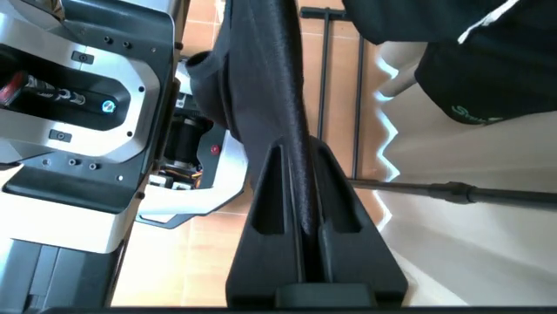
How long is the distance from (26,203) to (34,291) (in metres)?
0.106

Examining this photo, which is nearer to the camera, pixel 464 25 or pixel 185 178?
pixel 464 25

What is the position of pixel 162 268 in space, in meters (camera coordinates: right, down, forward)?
(-0.495, 0.483, 1.219)

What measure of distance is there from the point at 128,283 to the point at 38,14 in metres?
1.166

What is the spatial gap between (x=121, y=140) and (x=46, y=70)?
12.6 centimetres

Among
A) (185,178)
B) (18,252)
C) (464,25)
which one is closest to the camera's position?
(18,252)

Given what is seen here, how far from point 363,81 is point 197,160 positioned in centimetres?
81.7

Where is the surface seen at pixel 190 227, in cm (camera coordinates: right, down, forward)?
(-37.5, 30.5, 122.9)

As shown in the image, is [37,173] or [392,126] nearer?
[37,173]

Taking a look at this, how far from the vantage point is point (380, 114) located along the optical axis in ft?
4.182

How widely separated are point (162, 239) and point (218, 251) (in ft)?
0.820

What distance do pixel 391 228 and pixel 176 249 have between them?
36.26 inches

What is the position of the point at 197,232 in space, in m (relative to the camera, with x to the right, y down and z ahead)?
(-0.341, 0.328, 1.229)

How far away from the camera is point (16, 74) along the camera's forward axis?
0.320m

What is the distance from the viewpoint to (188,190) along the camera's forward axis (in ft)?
3.151

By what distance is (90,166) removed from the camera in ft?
1.222

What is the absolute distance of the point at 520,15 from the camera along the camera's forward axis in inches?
15.28

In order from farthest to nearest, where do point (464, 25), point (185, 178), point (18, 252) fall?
1. point (185, 178)
2. point (464, 25)
3. point (18, 252)

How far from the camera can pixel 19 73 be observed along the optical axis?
1.057 feet

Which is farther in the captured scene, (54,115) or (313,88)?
(313,88)

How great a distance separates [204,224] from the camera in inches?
48.45

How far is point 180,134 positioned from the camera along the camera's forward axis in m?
0.955

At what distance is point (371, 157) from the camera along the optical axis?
1.266 metres
